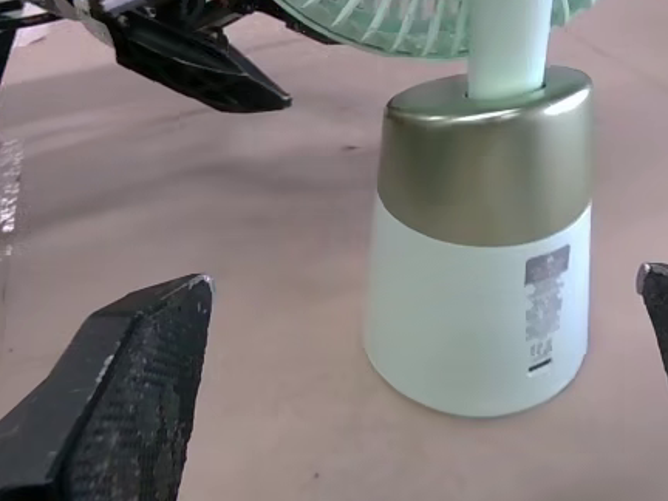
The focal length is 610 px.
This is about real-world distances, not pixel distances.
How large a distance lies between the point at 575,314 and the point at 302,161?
0.167 m

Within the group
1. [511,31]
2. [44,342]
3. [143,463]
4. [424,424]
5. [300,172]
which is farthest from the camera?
[300,172]

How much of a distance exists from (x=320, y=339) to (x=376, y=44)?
4.15 inches

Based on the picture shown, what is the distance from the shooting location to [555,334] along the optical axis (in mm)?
174

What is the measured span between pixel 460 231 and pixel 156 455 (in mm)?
102

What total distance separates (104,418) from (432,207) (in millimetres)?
110

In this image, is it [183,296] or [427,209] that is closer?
[183,296]

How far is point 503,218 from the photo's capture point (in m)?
0.154

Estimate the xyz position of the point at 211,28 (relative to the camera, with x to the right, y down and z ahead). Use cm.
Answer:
(-5.6, -10.0, 27.1)

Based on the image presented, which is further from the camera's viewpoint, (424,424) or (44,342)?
(44,342)

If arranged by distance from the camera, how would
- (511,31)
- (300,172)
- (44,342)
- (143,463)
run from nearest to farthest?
(143,463) < (511,31) < (44,342) < (300,172)

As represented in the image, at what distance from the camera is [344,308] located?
0.226 meters

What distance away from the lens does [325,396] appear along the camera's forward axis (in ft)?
0.650

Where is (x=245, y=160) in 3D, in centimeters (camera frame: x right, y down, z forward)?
(-4.6, -4.6, 31.0)

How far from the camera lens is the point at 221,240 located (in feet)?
0.863

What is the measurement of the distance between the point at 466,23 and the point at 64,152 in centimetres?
26.0

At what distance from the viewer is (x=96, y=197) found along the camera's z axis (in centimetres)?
30.1

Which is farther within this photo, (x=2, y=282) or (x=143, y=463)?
(x=2, y=282)

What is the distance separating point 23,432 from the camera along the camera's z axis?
6.1 cm

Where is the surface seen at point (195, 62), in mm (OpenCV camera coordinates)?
(-59, -80, 256)

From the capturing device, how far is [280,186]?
0.944 ft

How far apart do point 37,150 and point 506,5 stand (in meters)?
0.291

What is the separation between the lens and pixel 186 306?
9.1 centimetres
